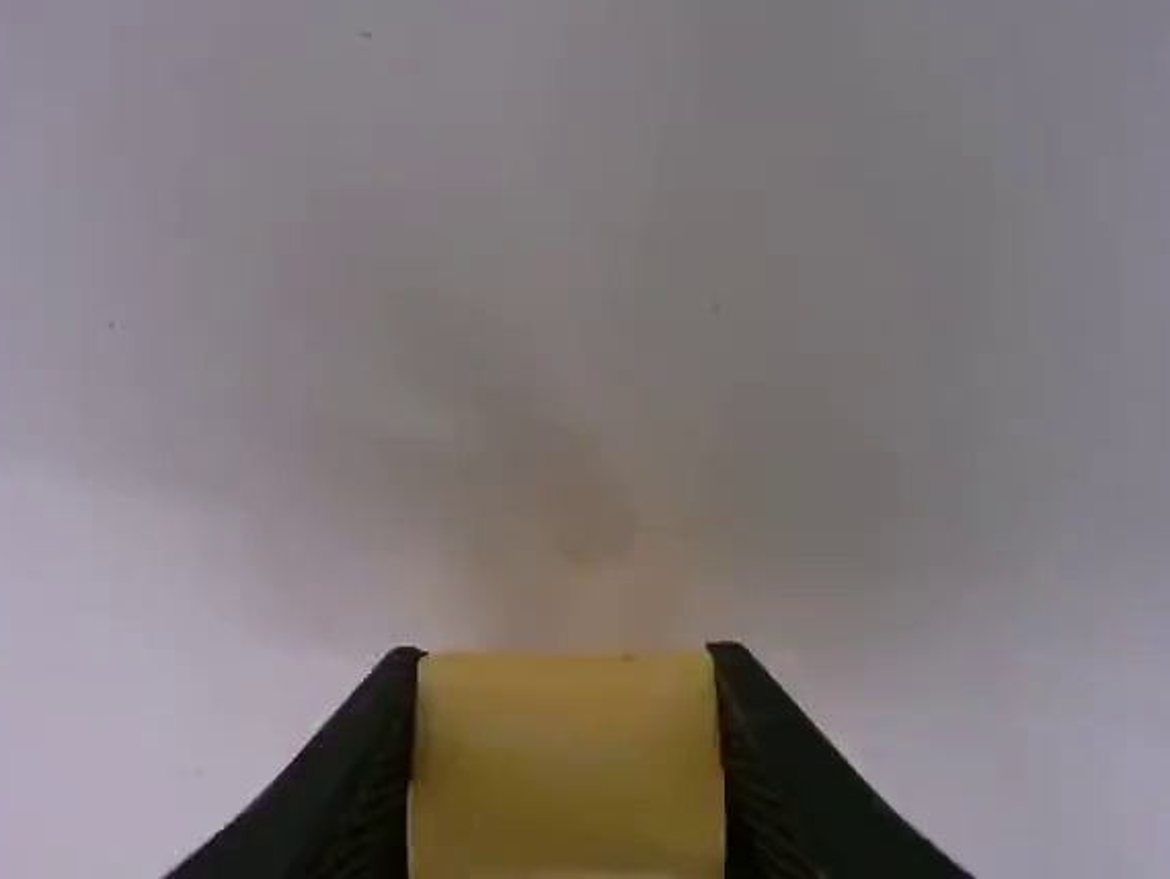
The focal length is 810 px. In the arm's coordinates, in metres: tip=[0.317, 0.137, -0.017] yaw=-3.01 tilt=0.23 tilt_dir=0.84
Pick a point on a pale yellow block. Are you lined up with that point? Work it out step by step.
Pale yellow block: at (557, 765)
Where the gripper would land: (576, 691)
Error right in the image ≈ 0.000 m
Error up in the image ≈ 0.006 m (measured in the arm's xy plane; from this camera angle, the point appears below the landing spot)
Image right, in the arm's axes = (cos(yaw), sin(yaw)) = (cos(-3.01), sin(-3.01)) = (-0.991, -0.131)
Image up, in the arm's axes = (-sin(yaw), cos(yaw)) = (0.131, -0.991)
Move = error right × image right + error up × image up = 0.000 × (-0.991, -0.131) + 0.006 × (0.131, -0.991) = (0.001, -0.006) m
New position = tip + move = (0.317, 0.137) + (0.001, -0.006) = (0.318, 0.131) m
Length of the move = √(0.001² + (-0.006)²) = 0.006 m
Lined up (within 0.02 m)? 0.006 < 0.02, so yes
